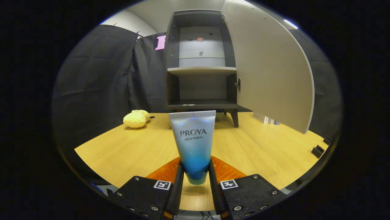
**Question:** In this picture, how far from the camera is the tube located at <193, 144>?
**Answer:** Depth: 9.6 centimetres.

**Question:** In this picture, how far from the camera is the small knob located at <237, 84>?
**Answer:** Depth: 42.0 centimetres.

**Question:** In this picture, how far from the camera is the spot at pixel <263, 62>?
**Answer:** Depth: 19.8 centimetres.

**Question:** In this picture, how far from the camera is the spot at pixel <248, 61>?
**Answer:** Depth: 28.3 centimetres.

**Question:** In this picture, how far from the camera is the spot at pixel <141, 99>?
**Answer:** Depth: 93.3 centimetres.

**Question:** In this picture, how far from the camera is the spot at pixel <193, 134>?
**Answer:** Depth: 9.4 centimetres.

